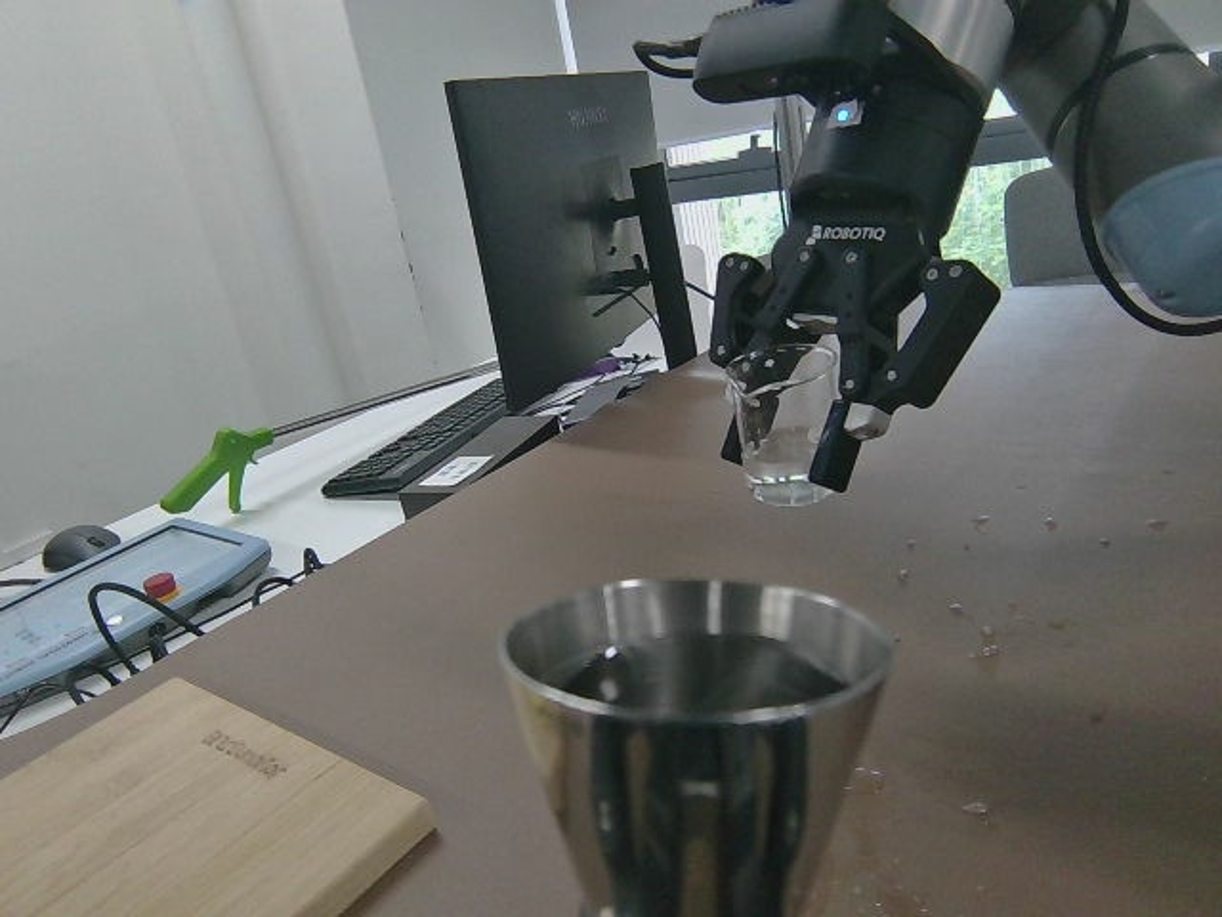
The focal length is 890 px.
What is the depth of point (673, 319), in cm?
107.9
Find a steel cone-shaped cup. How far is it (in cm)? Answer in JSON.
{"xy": [638, 744], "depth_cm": 13.0}
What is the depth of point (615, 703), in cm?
17.5
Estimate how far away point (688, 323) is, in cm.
108.4
